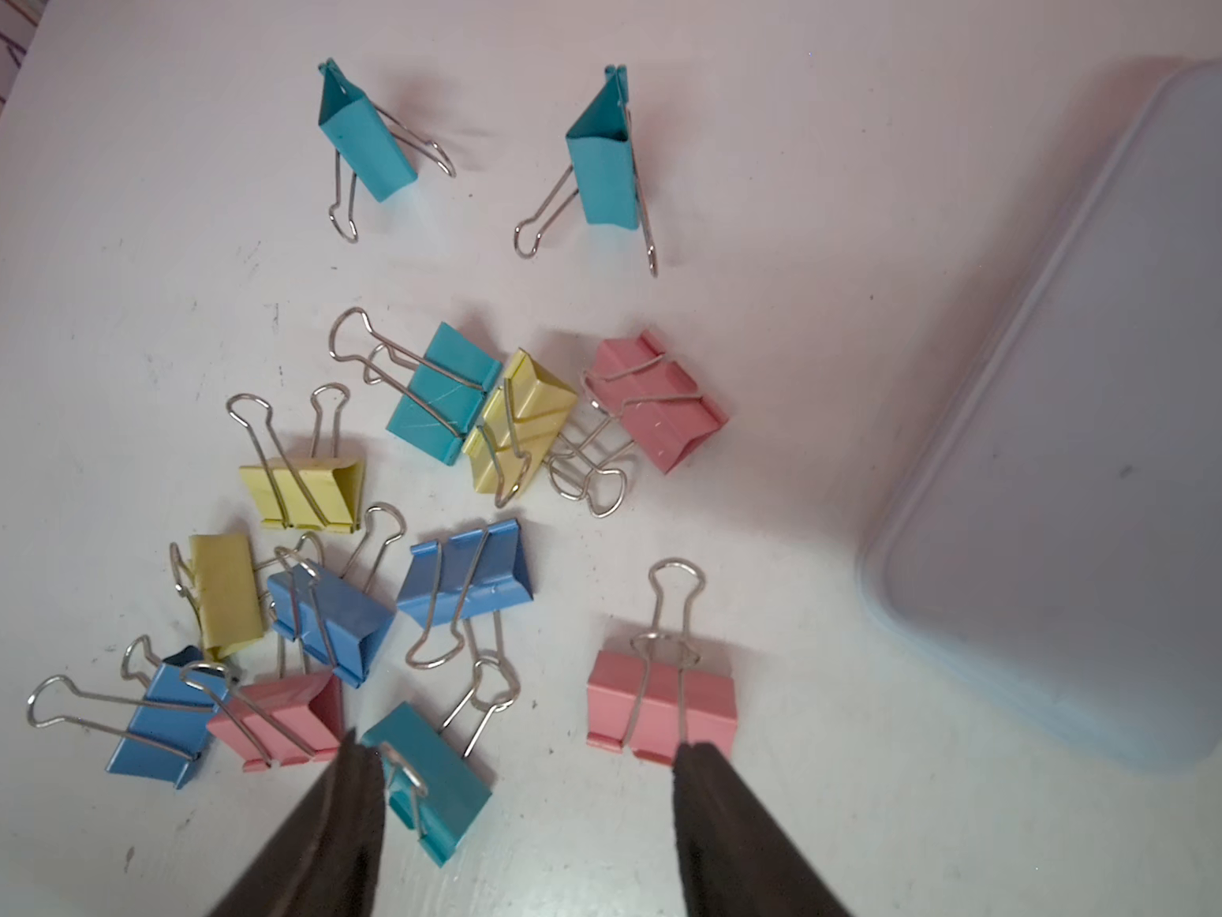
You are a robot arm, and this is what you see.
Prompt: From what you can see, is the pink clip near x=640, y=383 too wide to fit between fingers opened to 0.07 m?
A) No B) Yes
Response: A

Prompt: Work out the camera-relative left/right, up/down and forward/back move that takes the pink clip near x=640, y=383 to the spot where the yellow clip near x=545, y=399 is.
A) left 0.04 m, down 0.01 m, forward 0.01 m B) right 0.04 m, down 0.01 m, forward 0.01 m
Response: A

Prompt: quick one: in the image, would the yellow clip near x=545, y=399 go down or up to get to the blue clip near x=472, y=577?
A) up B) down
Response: B

